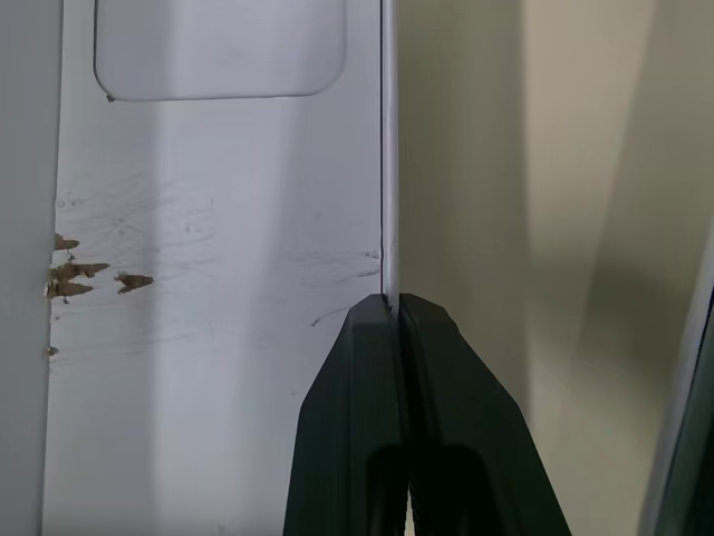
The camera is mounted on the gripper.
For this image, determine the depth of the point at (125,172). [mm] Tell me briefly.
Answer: In camera coordinates, the point at (125,172) has a depth of 111 mm.
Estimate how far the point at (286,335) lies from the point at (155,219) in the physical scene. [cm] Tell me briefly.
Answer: The estimated distance from the point at (286,335) to the point at (155,219) is 4.4 cm.
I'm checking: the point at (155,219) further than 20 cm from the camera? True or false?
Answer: False.
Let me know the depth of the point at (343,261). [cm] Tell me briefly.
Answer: The point at (343,261) lies at roughly 10.7 cm from the camera.
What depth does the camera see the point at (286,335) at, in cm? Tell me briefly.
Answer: Measured from the camera, the point at (286,335) is 10.8 cm away.
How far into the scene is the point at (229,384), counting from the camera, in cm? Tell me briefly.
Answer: Seen from the camera, the point at (229,384) lies at a depth of 10.7 cm.
